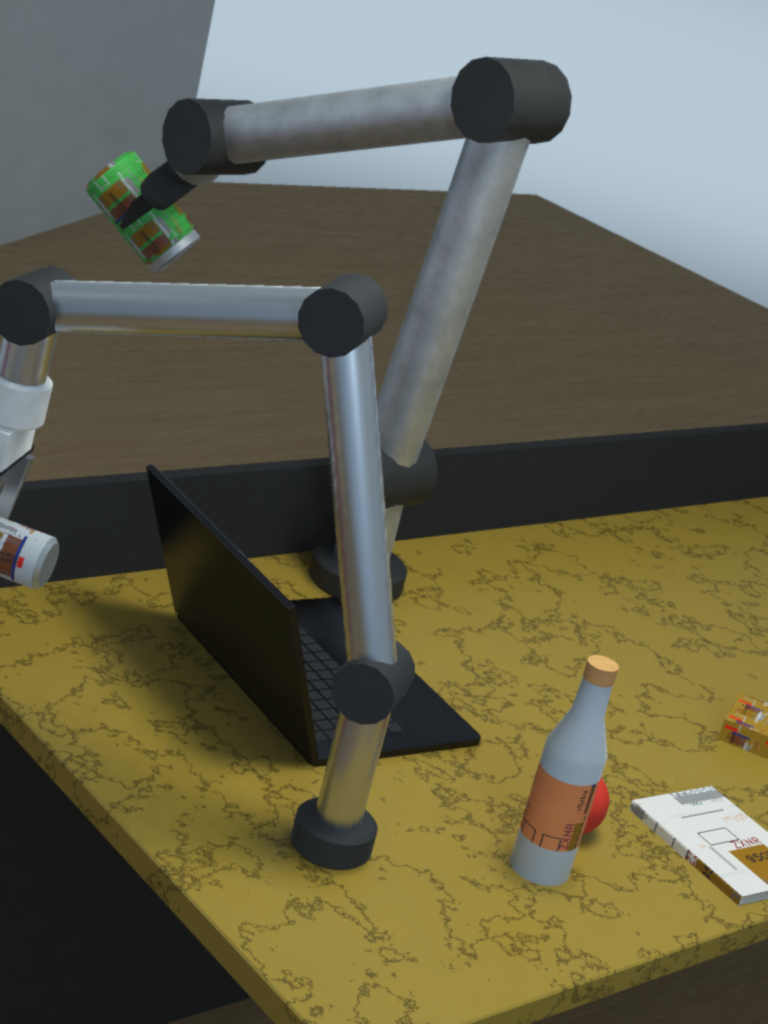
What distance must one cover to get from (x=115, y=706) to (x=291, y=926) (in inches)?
14.73

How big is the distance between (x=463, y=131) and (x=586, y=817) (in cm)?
76.0

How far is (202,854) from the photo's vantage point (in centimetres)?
172.3

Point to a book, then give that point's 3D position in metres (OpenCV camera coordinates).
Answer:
[712, 839], at (0.340, 0.339, 1.936)

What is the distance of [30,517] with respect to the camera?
2.085m

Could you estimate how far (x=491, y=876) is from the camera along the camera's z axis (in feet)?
5.906

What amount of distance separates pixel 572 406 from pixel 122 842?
12.955ft

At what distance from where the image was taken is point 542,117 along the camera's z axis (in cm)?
203.6

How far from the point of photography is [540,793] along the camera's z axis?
178.1cm

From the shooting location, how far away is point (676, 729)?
7.116 ft

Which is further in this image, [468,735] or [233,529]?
[233,529]

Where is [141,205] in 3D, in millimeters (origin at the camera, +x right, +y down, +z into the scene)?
(-310, -391, 2392)

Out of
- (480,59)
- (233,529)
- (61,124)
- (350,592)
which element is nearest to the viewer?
(350,592)

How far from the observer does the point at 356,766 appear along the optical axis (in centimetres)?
172.0

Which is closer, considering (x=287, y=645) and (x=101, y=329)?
(x=101, y=329)

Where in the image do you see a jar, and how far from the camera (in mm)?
(150, 229), 2480 mm

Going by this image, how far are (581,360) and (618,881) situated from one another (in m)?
4.262

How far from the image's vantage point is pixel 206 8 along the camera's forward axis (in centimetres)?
650.0

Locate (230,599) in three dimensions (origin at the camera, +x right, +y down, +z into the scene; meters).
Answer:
(-0.159, 0.090, 1.937)
